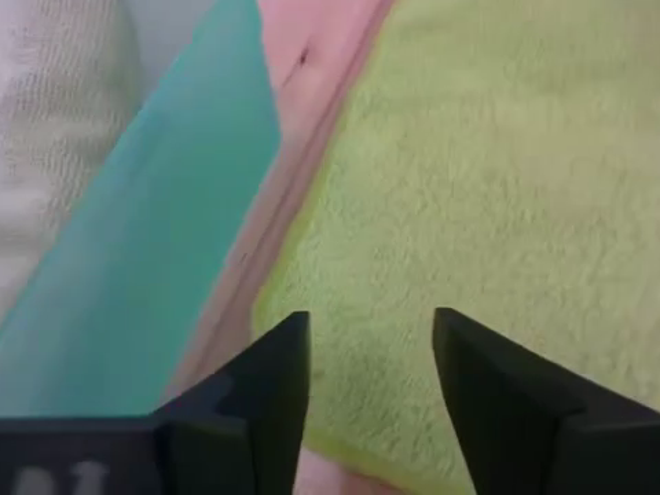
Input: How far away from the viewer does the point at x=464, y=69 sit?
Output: 18.2 centimetres
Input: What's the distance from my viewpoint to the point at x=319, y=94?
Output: 19.3 centimetres
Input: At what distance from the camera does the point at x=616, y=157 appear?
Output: 14.8 centimetres
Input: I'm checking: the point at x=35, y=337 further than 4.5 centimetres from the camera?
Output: yes
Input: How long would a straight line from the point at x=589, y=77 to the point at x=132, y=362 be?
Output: 18.5 centimetres
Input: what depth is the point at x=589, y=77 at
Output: 16.6 centimetres
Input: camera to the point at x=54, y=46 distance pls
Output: 15.7 centimetres
